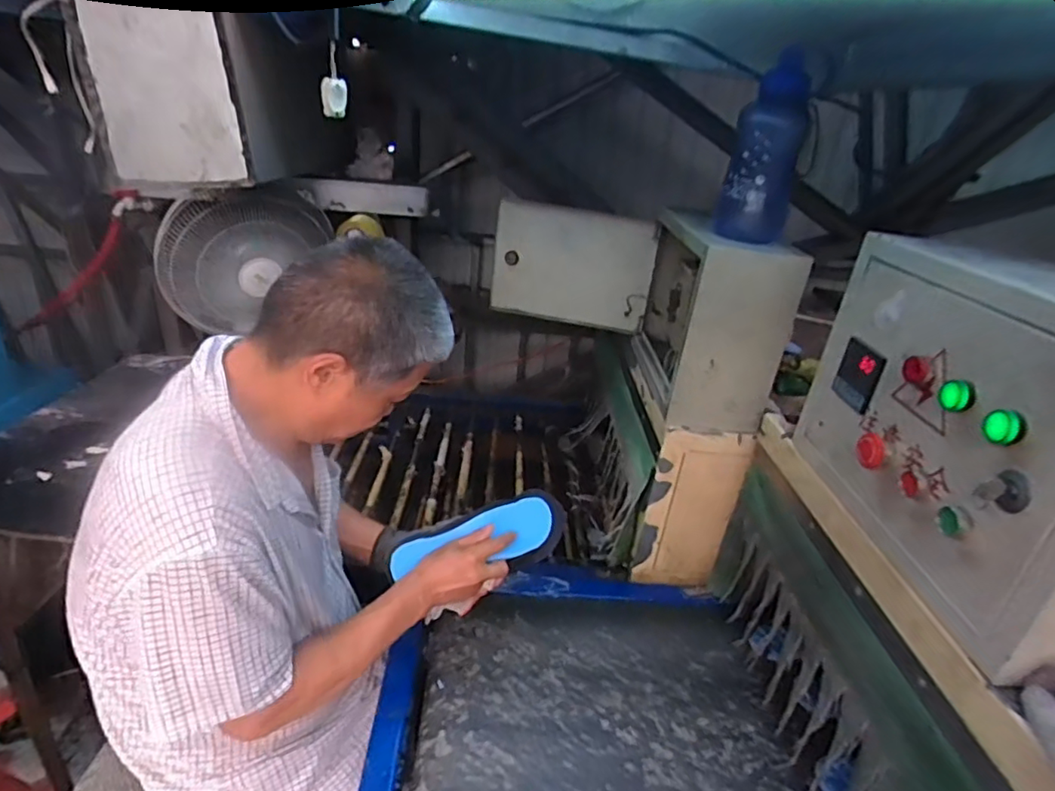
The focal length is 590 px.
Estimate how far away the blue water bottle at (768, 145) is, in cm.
99.6
